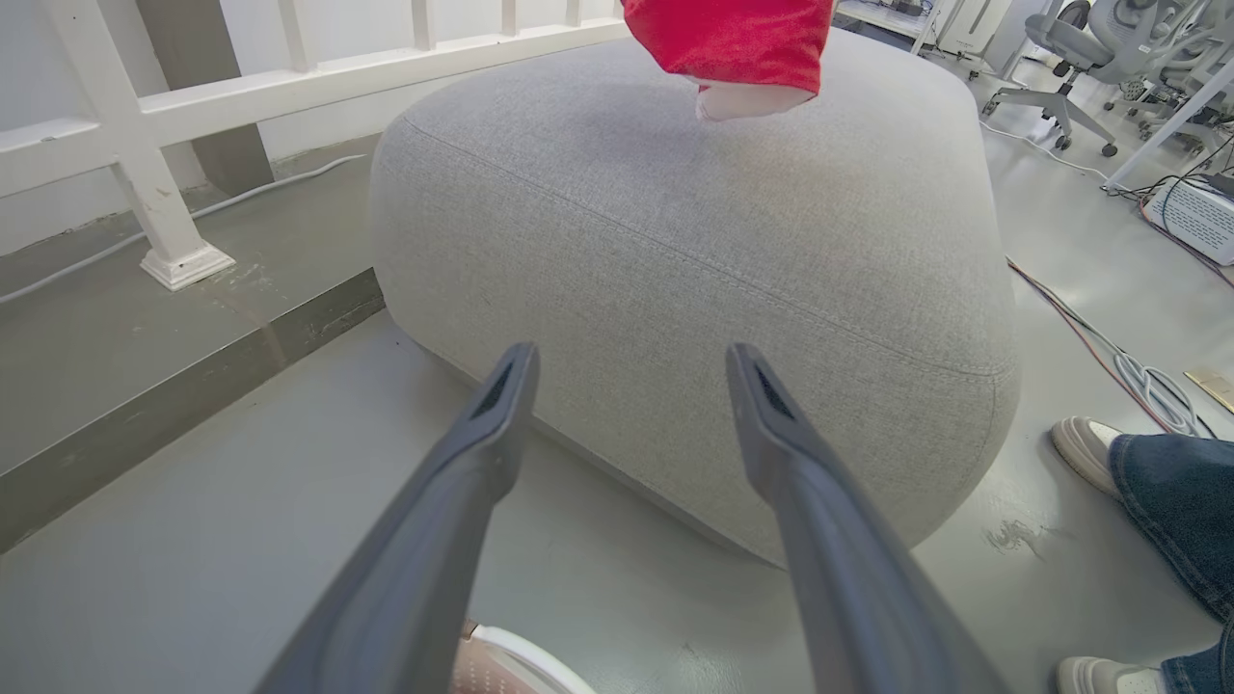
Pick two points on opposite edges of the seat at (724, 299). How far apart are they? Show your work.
True size ~ 52.7 cm
Edges: (400, 328), (1008, 275)
Size in the image = sqrt((1008 - 400)**2 + (328 - 275)**2) = 610 px
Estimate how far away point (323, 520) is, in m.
0.44
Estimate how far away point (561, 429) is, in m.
0.43
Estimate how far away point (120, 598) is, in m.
0.36
